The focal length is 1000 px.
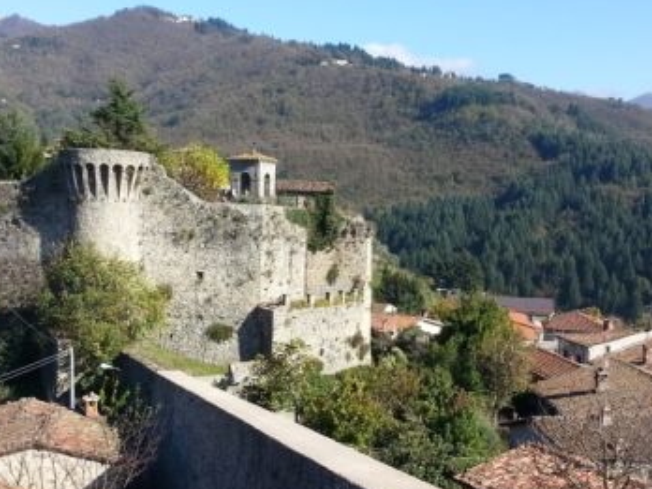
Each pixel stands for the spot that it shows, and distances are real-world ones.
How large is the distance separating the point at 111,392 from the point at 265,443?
11.5 meters

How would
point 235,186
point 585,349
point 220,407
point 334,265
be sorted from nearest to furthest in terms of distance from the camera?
point 220,407
point 334,265
point 235,186
point 585,349

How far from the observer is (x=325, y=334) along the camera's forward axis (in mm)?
26157

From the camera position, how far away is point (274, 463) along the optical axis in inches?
377

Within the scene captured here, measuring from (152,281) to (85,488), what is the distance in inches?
435

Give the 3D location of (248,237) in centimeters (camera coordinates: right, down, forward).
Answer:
(-198, -18, 2533)

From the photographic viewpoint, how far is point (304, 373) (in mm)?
23131

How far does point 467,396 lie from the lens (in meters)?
22.8

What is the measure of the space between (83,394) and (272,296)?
19.8ft

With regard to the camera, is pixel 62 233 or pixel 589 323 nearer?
pixel 62 233

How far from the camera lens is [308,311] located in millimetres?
25656

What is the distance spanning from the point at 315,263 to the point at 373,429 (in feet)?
33.6

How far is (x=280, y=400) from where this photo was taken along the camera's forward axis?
71.5 ft

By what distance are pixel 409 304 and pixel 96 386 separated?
34.5 metres

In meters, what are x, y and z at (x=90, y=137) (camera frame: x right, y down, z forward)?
(-6.59, -2.98, 28.02)

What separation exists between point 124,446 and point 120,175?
1070 cm

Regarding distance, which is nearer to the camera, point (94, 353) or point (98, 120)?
point (94, 353)

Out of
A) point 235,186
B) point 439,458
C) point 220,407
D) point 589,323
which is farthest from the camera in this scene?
point 589,323

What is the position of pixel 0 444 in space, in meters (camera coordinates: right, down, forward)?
(-4.76, 2.93, 14.33)

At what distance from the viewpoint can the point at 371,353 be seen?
29262mm

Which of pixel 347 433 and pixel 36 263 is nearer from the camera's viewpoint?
pixel 347 433

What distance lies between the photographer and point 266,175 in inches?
1541

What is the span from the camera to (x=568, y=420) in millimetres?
19912
